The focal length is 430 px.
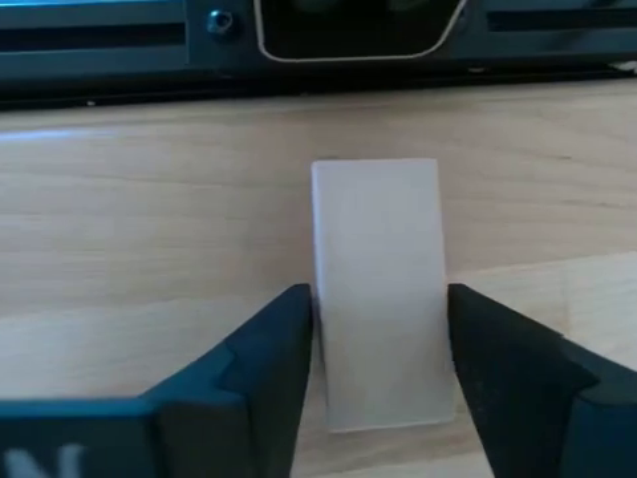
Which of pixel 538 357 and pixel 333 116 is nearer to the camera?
pixel 538 357

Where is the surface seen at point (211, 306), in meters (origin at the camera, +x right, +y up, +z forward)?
(-0.025, -0.016, 0.101)

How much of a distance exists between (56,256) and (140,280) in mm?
19

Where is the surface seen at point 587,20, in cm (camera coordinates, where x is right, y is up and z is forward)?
(7.2, 5.9, 11.1)

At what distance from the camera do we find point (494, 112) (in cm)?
11.2

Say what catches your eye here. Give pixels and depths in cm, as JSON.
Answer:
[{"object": "tan bar", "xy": [377, 287], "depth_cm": 9.4}]

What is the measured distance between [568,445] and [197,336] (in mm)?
76

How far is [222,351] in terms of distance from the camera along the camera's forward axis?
0.071m

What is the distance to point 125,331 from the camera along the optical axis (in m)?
0.099

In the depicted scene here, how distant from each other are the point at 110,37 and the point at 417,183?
0.080 m

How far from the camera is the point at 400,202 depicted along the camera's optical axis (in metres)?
0.096

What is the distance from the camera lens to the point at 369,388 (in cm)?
9.0

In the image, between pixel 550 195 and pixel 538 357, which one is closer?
pixel 538 357

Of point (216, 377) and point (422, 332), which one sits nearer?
point (216, 377)

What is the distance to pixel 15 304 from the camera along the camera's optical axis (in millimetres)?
98

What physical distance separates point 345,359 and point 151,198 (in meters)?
0.058

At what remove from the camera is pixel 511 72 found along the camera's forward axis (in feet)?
0.370

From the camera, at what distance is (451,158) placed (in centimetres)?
10.9
